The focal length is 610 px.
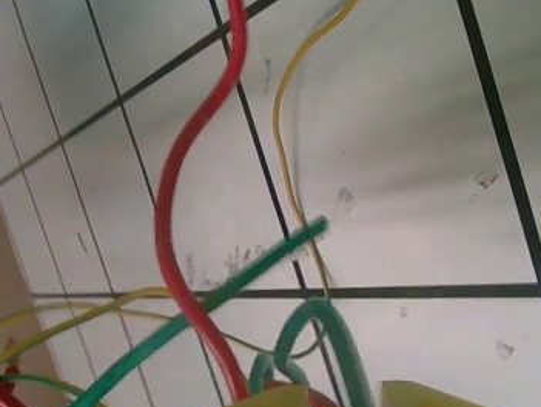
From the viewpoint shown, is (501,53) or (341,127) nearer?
(501,53)

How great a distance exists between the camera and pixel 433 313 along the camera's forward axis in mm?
177

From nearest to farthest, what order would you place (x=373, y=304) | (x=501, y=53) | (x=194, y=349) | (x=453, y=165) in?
(x=501, y=53) < (x=453, y=165) < (x=373, y=304) < (x=194, y=349)

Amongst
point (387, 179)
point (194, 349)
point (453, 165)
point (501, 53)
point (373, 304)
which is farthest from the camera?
point (194, 349)

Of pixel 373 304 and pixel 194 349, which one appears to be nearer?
pixel 373 304

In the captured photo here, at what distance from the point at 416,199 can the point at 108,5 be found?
18.4 cm

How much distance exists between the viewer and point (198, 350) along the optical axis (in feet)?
1.039

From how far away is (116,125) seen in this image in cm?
31.4

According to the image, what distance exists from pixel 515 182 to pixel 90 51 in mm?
238

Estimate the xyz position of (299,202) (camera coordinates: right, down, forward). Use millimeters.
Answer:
(11, 0, 213)

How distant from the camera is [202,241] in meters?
0.277

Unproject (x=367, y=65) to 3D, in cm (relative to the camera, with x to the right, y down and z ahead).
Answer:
(2.8, -3.9, 16.9)

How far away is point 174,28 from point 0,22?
219 millimetres

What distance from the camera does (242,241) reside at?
0.251 m

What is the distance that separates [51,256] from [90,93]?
188mm

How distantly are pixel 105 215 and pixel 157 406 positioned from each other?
0.125 metres

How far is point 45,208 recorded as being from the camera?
0.452 metres

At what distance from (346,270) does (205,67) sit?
95 mm

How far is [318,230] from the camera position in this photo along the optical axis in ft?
0.655

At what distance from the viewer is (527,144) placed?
0.449ft

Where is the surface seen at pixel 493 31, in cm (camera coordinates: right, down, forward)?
(5.2, -4.0, 13.5)

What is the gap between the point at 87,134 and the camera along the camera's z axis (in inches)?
13.75

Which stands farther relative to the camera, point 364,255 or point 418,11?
point 364,255
